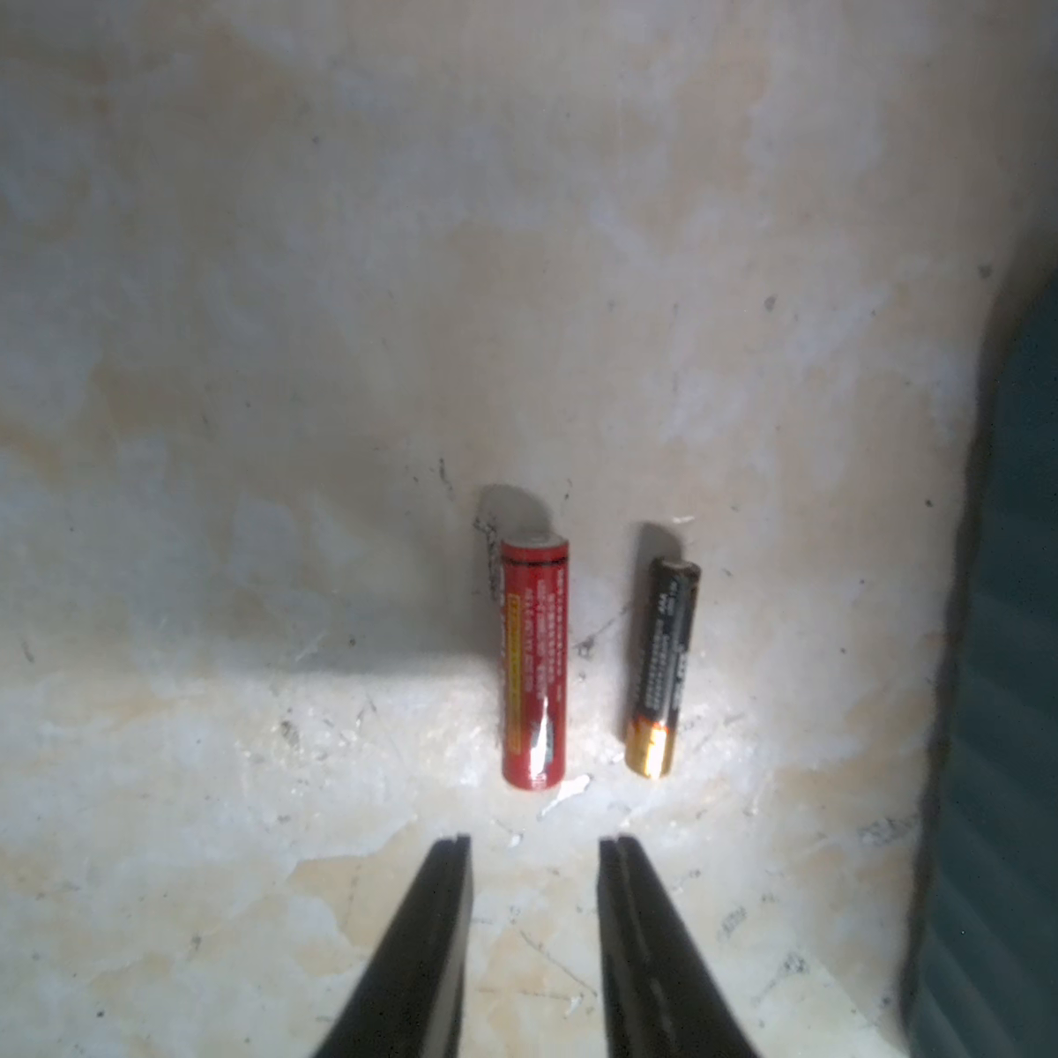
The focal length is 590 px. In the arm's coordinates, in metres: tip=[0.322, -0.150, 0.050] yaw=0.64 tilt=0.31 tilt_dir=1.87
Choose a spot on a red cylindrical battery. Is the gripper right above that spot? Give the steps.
Red cylindrical battery: at (535, 664)
Where the gripper would land: (538, 779)
Gap right in the image ≈ -0.001 m
Gap up in the image ≈ 0.023 m
Image right, in the arm's axes = (cos(yaw), sin(yaw)) = (cos(0.64), sin(0.64)) = (0.802, 0.597)
Image up, in the arm's axes = (-sin(yaw), cos(yaw)) = (-0.597, 0.802)
Move = gap right × image right + gap up × image up = -0.001 × (0.802, 0.597) + 0.023 × (-0.597, 0.802) = (-0.015, 0.018) m
New position = tip + move = (0.322, -0.150) + (-0.015, 0.018) = (0.307, -0.132) m
Length of the move = √((-0.015)² + 0.018²) = 0.023 m
Lined up (within 0.02 m)? 0.023 ≥ 0.02, so no
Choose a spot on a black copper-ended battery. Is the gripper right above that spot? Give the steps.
Black copper-ended battery: at (662, 667)
Where the gripper would land: (538, 779)
Gap right in the image ≈ 0.025 m
Gap up in the image ≈ 0.020 m
Image right, in the arm's axes = (cos(yaw), sin(yaw)) = (cos(0.64), sin(0.64)) = (0.802, 0.597)
Image up, in the arm's axes = (-sin(yaw), cos(yaw)) = (-0.597, 0.802)
Move = gap right × image right + gap up × image up = 0.025 × (0.802, 0.597) + 0.020 × (-0.597, 0.802) = (0.008, 0.031) m
New position = tip + move = (0.322, -0.150) + (0.008, 0.031) = (0.330, -0.119) m
Length of the move = √(0.008² + 0.031²) = 0.032 m
Lined up (within 0.02 m)? 0.032 ≥ 0.02, so no
